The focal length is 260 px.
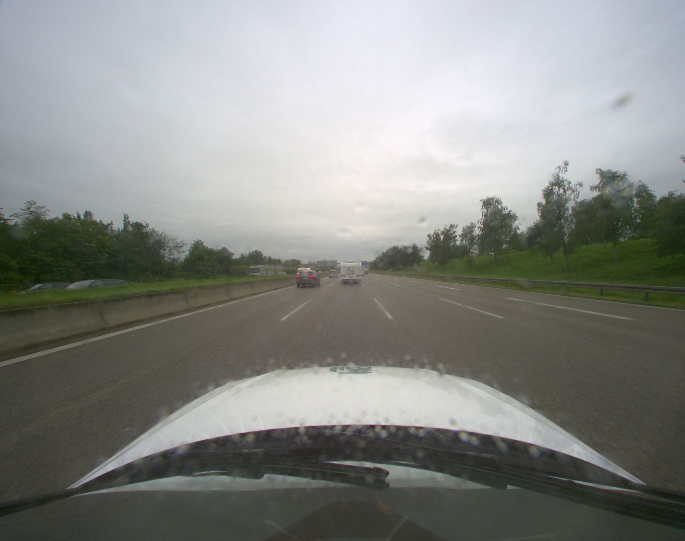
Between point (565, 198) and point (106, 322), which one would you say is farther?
point (565, 198)

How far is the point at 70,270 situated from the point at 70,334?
4057 centimetres

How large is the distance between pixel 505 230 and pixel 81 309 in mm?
47145

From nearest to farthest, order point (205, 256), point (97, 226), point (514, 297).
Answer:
1. point (514, 297)
2. point (97, 226)
3. point (205, 256)

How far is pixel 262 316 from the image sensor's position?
29.1ft

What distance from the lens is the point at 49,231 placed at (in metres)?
36.9

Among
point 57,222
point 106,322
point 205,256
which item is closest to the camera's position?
point 106,322

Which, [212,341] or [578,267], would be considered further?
[578,267]

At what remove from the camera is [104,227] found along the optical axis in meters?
42.8

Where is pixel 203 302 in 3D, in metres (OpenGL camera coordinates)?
(-6.47, -1.47, -11.53)

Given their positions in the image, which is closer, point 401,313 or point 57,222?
point 401,313

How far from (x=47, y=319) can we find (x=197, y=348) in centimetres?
368

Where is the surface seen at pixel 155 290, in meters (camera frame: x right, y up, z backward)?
(-6.79, -0.75, -9.06)

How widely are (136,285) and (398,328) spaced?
11718mm

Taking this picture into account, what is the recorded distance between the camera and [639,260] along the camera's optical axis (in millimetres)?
23607

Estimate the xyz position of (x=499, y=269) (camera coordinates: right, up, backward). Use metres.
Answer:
(25.37, -0.07, -42.69)

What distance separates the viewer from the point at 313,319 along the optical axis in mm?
8259

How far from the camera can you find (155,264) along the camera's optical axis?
165ft

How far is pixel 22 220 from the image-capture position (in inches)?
1249

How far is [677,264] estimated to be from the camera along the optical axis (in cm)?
2018

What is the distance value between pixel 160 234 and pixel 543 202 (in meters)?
63.4

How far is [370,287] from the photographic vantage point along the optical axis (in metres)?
23.5

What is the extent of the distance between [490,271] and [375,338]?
1768 inches
